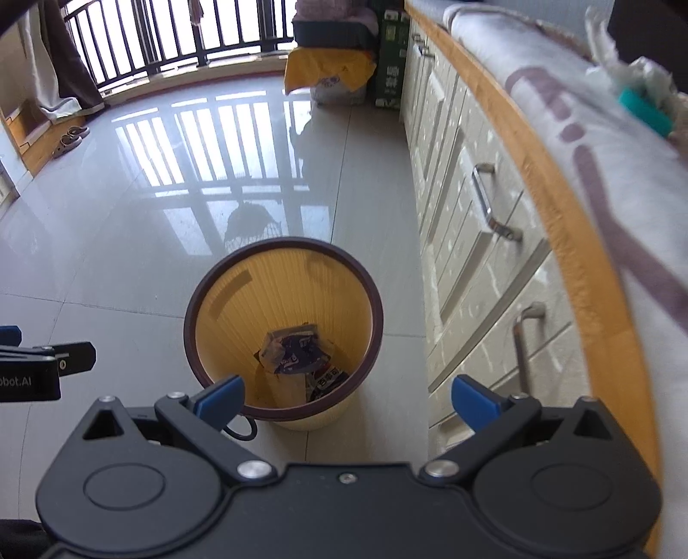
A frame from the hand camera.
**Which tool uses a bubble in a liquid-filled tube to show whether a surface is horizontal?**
A spirit level uses a bubble to show whether a surface is horizontal.

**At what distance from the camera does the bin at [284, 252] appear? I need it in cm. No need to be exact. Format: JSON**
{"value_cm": 45}

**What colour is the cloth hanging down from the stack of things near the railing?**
Yellow-orange

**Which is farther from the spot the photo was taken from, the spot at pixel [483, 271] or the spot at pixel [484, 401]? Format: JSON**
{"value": "spot at pixel [483, 271]"}

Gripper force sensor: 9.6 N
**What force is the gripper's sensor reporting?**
The gripper's force sensor reports 9.6 N.

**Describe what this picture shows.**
A robot gripper is held above a waste bin with some rubbish in it, on a shiny tiled floor beside a row of cabinets, with a railing in the background.

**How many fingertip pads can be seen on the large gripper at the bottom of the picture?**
There are two fingertip pads on it.

